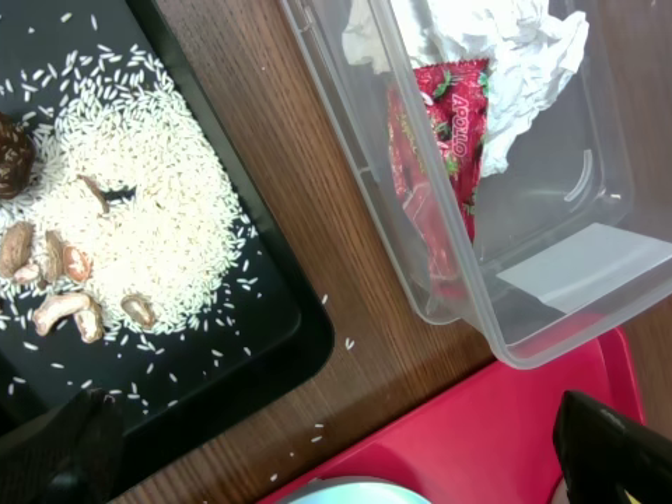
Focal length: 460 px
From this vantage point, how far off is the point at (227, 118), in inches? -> Approximately 9.9 inches.
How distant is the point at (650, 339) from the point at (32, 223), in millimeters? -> That's roughly 458 millimeters.
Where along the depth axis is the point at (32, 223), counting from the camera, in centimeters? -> 23.3 centimeters from the camera.
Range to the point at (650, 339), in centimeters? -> Roughly 38.2 centimeters.
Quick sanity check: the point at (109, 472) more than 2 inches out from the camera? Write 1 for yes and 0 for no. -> 1
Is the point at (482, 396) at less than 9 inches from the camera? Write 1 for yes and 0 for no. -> 0
